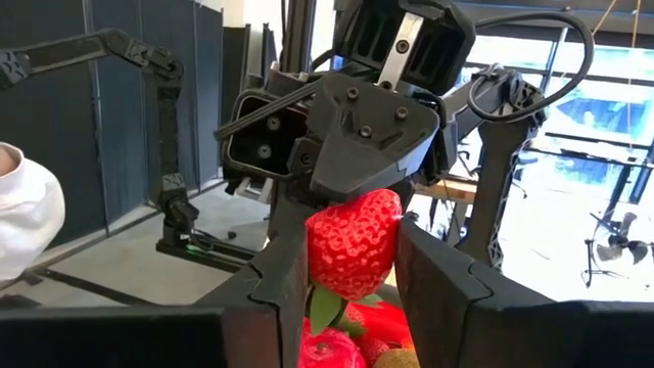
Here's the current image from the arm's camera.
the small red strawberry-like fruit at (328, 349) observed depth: 246 mm.
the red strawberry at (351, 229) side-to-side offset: Left by 3 mm.
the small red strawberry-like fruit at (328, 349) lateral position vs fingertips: Left by 8 mm.
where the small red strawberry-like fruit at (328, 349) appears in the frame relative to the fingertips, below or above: Below.
